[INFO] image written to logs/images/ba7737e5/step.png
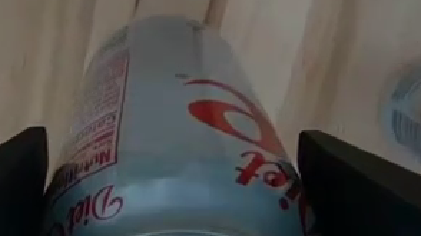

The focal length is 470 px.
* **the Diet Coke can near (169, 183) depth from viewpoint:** 9.0cm
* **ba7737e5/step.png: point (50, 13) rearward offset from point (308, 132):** 12.7cm
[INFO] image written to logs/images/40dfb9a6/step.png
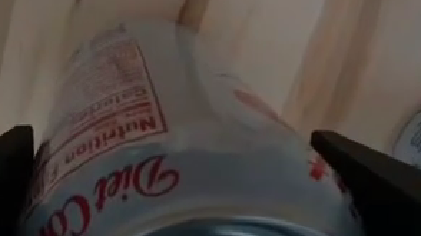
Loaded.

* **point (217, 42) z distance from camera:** 17.9cm
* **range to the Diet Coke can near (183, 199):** 6.7cm
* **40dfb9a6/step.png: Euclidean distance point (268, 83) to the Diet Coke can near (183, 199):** 13.0cm
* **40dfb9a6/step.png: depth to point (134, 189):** 6.8cm
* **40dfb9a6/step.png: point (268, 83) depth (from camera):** 19.1cm
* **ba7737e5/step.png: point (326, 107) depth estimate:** 27.1cm
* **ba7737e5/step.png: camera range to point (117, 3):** 24.2cm
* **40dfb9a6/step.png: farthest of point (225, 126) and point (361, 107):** Point (361, 107)
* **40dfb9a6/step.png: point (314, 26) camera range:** 18.7cm
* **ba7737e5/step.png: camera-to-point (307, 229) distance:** 9.6cm
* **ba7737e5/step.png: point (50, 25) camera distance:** 24.1cm
